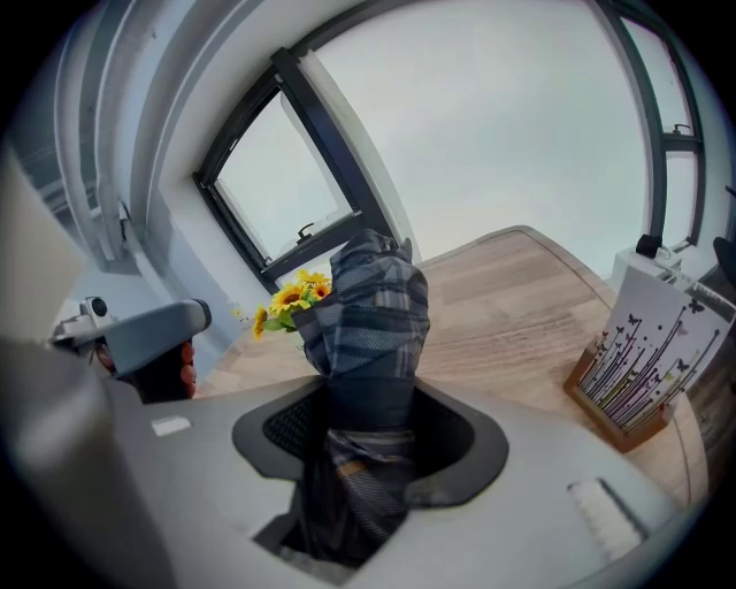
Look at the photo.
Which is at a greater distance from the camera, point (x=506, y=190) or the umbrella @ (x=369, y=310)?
Point (x=506, y=190) is more distant.

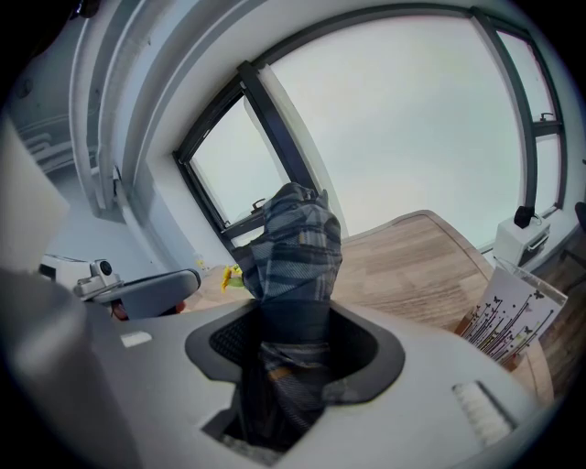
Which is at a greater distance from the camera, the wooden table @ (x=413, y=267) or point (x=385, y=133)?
Point (x=385, y=133) is more distant.

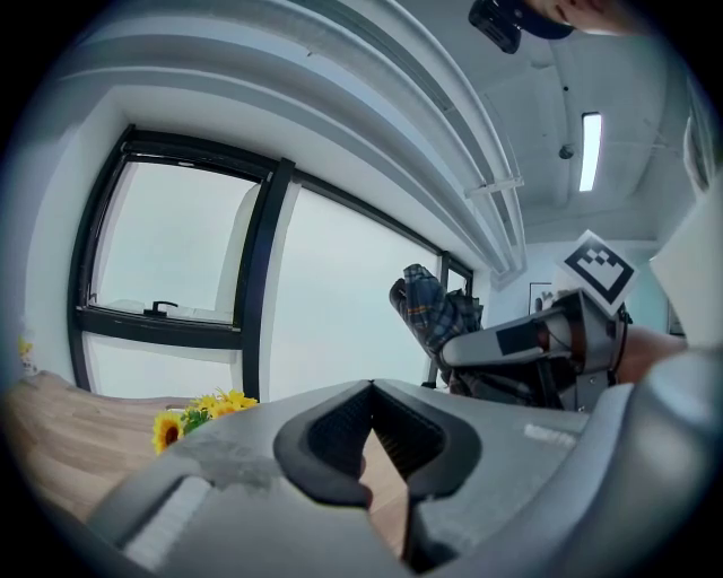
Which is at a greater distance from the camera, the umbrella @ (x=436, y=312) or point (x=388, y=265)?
Point (x=388, y=265) is more distant.

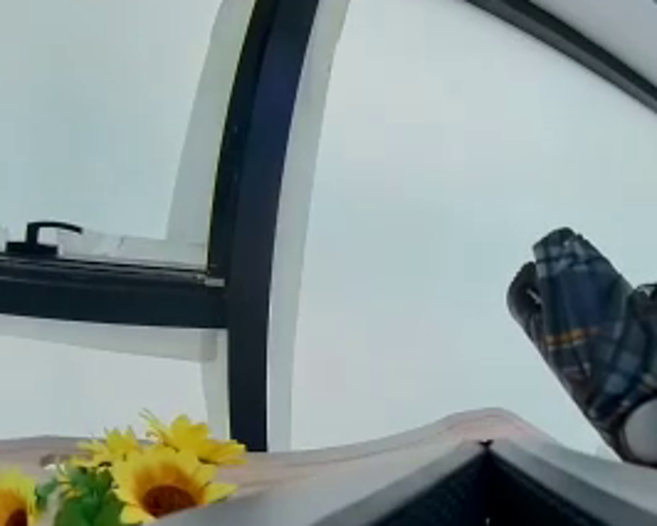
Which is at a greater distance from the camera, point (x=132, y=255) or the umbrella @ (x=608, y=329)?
Point (x=132, y=255) is more distant.

